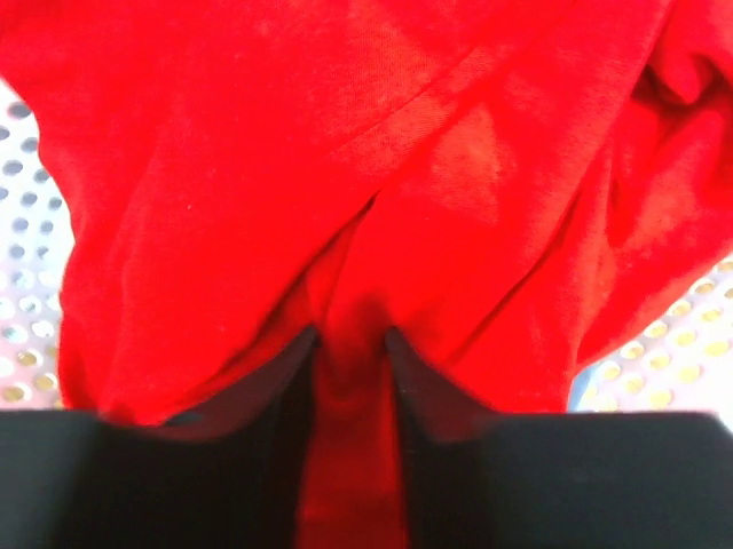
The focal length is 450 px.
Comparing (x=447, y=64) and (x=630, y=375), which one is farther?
(x=630, y=375)

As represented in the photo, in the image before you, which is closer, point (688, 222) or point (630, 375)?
point (688, 222)

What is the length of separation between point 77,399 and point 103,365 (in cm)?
1.7

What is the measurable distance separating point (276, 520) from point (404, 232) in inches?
3.09

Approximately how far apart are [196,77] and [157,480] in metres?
0.117

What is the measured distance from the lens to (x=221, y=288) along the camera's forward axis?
0.135 meters

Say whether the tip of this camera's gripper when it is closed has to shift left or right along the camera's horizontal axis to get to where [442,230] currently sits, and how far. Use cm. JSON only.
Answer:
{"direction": "right", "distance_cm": 2.7}

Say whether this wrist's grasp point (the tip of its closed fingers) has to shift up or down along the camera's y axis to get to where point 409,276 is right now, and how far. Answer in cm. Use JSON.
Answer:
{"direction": "up", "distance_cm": 2.0}

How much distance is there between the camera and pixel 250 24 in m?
0.121

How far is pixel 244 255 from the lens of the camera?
13.2 cm

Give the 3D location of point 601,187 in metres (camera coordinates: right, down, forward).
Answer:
(0.068, -0.027, 0.131)

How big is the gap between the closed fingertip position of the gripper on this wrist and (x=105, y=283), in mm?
88

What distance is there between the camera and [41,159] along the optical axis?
159mm

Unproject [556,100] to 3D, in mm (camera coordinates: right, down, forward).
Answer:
(50, -48, 120)

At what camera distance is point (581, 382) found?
15.5 cm

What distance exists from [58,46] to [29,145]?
40 mm

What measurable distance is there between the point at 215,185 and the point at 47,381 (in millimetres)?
106

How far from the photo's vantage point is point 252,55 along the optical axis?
0.122m

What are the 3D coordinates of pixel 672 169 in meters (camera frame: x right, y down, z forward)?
(0.087, -0.031, 0.127)

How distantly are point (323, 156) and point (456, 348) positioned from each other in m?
0.071

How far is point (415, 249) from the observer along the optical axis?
129 mm

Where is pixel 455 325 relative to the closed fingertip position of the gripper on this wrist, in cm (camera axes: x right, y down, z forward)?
(3.3, -0.5, -1.0)

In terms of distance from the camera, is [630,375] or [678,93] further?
[630,375]

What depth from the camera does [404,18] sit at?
0.382ft

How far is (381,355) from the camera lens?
137mm
